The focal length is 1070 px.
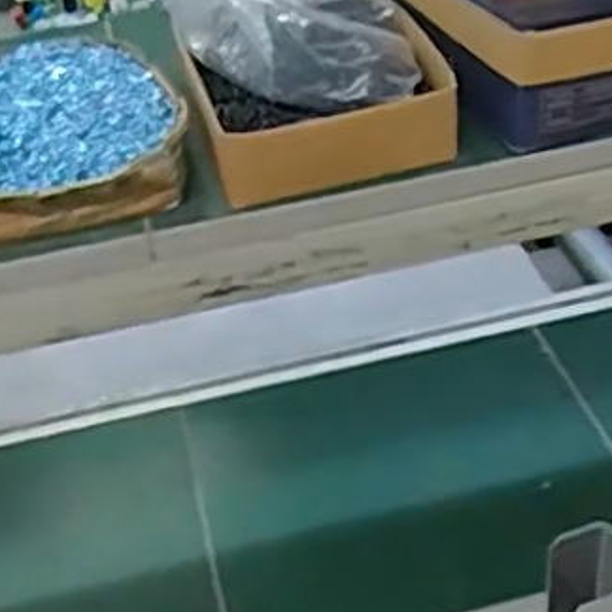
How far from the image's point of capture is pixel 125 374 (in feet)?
3.580

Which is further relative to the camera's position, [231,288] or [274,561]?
[274,561]

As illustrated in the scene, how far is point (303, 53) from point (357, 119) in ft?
0.167

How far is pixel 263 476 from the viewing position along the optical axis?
3.187 feet

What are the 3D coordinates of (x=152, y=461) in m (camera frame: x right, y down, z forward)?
(-0.143, 0.144, 1.003)

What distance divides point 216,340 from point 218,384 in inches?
1.81

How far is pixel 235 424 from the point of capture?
1035mm

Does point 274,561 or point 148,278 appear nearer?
point 148,278

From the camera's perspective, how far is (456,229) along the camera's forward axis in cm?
61.0

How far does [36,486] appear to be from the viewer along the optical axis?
3.321 ft

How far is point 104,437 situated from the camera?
3.437 feet

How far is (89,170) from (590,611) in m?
0.352

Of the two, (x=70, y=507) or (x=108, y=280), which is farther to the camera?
(x=70, y=507)

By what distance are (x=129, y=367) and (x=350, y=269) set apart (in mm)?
527

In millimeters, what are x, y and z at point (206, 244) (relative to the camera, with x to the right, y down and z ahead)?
(-54, -34, 583)

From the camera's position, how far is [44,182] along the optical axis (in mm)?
568

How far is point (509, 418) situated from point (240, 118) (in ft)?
1.608

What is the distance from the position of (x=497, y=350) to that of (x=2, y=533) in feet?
1.641

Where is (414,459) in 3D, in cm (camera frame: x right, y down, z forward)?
(9.7, 13.7, 96.2)

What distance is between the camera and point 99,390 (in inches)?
42.73

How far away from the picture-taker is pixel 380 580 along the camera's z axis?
2.946 ft
